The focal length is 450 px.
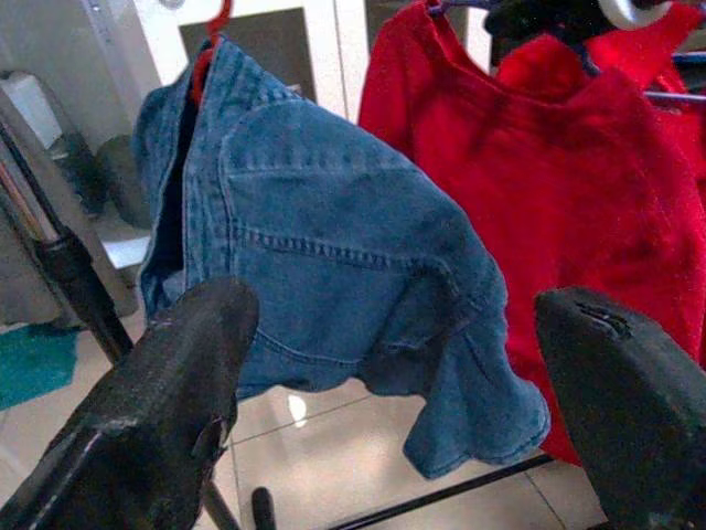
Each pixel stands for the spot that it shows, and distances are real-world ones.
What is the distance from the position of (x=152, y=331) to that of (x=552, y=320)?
0.075 meters

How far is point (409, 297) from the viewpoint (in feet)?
1.082

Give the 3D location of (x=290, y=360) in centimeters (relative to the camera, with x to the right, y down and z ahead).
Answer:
(-5.0, 7.3, 34.5)

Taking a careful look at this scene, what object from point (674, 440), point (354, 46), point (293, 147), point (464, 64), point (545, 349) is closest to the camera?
point (674, 440)

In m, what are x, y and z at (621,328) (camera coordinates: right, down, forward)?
(0.044, 0.011, 0.075)

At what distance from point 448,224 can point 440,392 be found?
149mm

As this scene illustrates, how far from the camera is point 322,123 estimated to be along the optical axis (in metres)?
0.276

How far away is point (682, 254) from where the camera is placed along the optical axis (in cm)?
32.9

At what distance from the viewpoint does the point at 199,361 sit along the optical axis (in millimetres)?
71

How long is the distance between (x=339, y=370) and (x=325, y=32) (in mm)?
759

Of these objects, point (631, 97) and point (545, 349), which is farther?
point (631, 97)

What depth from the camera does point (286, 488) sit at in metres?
0.913

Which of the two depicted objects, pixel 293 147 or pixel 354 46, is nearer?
pixel 293 147

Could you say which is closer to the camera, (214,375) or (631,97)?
(214,375)

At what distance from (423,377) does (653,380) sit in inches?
13.42

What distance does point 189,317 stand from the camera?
2.96 inches

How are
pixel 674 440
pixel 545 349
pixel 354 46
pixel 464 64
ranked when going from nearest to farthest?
1. pixel 674 440
2. pixel 545 349
3. pixel 464 64
4. pixel 354 46

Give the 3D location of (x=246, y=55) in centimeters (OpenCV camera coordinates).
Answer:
(-6.7, -12.8, 27.4)

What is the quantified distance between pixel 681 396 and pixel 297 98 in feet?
0.857

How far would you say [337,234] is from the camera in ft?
0.974

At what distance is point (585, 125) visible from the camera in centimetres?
34.9

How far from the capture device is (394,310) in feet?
1.114
